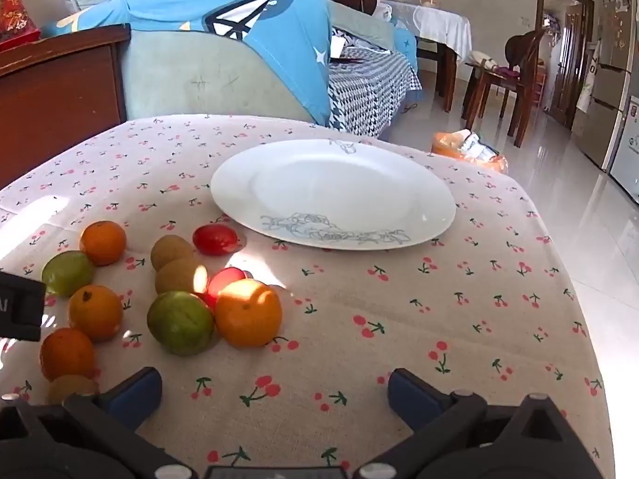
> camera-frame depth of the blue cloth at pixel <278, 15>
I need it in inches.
Estimated at 12.9 in.
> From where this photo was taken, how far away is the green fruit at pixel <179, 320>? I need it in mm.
I'd say 153 mm.
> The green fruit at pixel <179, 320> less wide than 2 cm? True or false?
False
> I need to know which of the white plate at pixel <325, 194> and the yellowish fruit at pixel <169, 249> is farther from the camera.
The white plate is deeper.
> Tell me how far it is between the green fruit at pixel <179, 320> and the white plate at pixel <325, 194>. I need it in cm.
Close to 18.0 cm.
